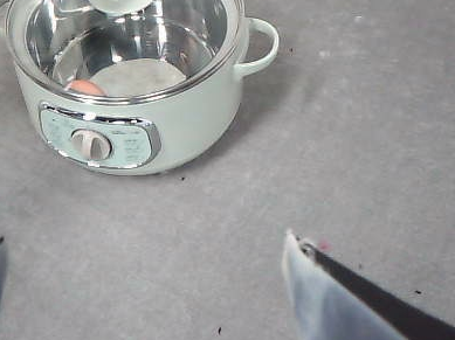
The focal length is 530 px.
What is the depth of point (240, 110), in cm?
61.9
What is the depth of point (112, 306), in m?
0.493
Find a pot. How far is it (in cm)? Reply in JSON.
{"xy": [126, 33], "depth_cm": 62.6}
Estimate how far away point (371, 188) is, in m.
0.548
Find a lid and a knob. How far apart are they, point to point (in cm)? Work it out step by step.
Lid: at (165, 26), depth ≈ 61.2 cm
Knob: at (95, 148), depth ≈ 50.0 cm
Gap in the image plane ≈ 15.8 cm
Depth gap = 61.2 - 50.0 = 11.2 cm
Straight-line distance = √(gap in the image plane² + depth gap²) = √(15.8² + 11.2²) = 19.4 cm
